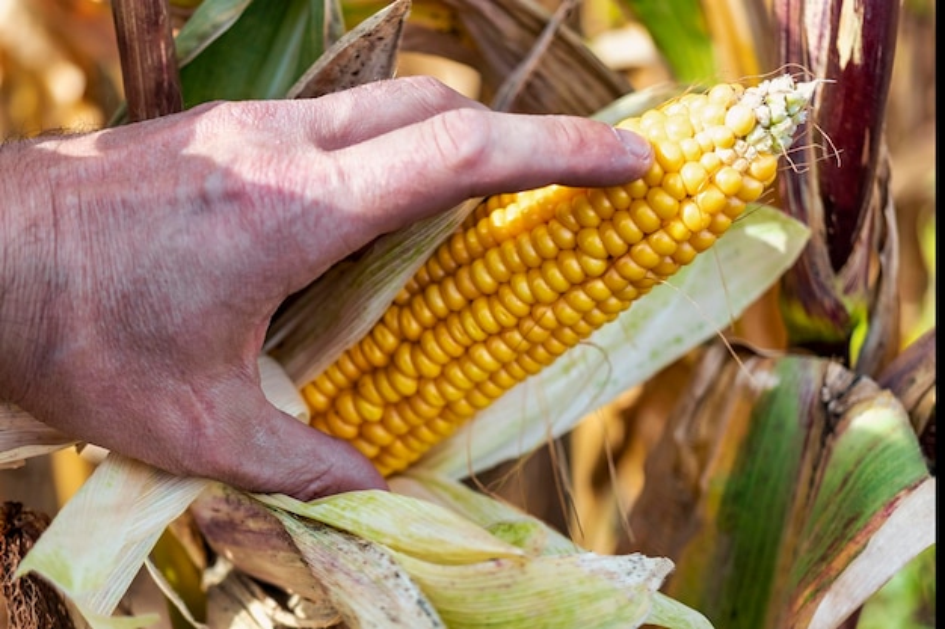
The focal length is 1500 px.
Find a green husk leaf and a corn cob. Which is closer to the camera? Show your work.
Green husk leaf: pixel (630, 346), depth: about 47.7 cm
Corn cob: pixel (551, 270), depth: about 38.6 cm
Comparison: 38.6 < 47.7
Closer: corn cob
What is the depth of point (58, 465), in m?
0.585
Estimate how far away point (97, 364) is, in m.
0.357
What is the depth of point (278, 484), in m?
0.387
